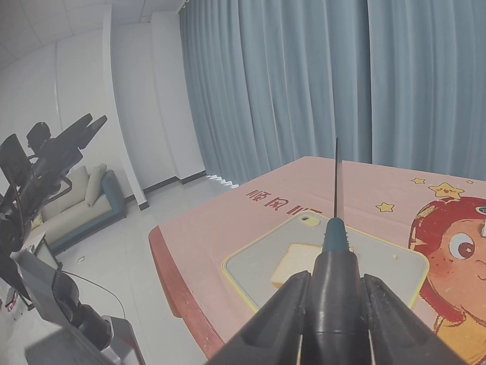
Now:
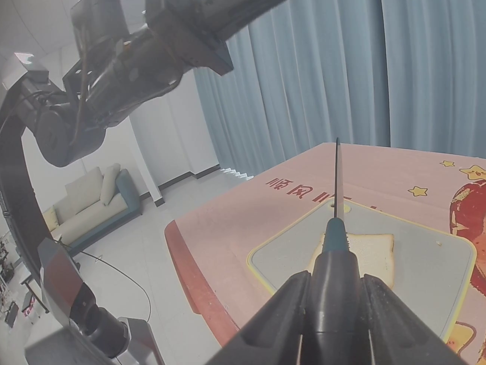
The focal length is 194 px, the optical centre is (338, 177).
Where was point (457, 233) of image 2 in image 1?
[414, 248]
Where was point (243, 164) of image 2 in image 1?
[228, 172]
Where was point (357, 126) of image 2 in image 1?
[341, 141]
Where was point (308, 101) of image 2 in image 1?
[294, 113]
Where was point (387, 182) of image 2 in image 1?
[358, 198]
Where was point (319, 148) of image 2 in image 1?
[300, 161]
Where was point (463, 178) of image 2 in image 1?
[431, 195]
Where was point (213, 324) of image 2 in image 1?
[191, 323]
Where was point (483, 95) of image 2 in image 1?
[462, 113]
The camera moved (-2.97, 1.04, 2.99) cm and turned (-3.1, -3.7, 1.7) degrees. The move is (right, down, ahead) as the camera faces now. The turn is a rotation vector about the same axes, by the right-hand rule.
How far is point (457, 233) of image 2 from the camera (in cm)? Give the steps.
In image 1: (414, 248)
Lens distortion: too large to triangulate
Depth by eye: about 23.9 cm
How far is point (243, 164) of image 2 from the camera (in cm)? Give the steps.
In image 1: (228, 172)
Lens distortion: too large to triangulate
Depth by eye: about 244.7 cm
